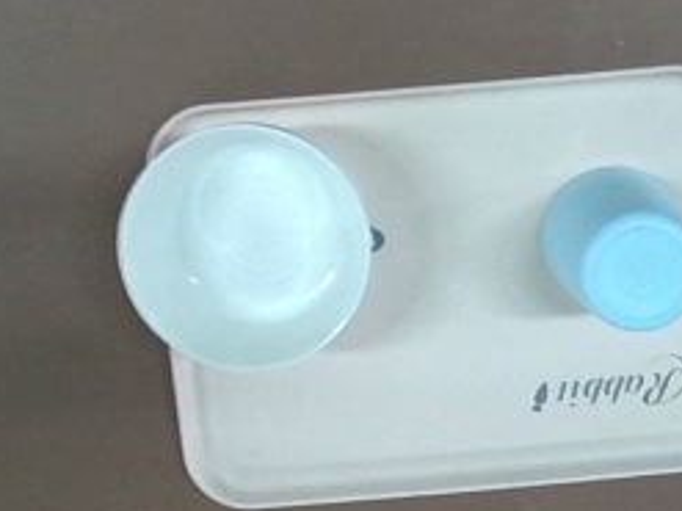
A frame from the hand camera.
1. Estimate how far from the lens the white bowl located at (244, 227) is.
0.542 metres, roughly.
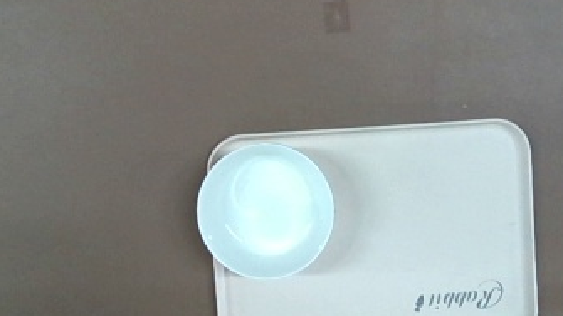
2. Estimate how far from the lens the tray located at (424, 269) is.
0.624 metres, roughly.
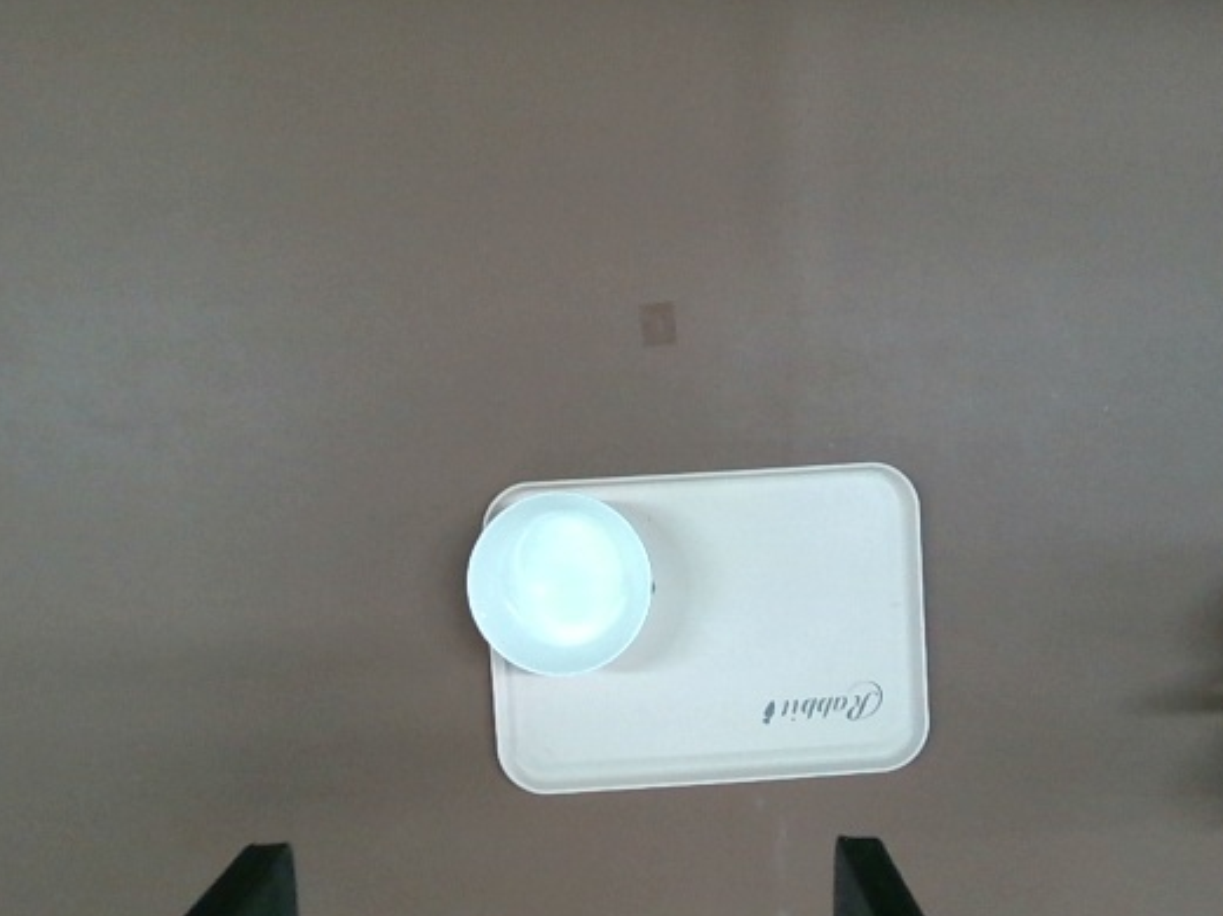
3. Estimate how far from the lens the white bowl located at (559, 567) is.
0.621 metres, roughly.
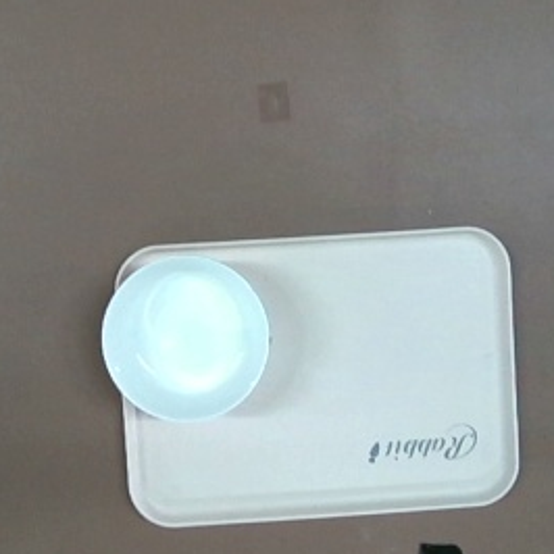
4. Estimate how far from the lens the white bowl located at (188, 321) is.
0.608 metres, roughly.
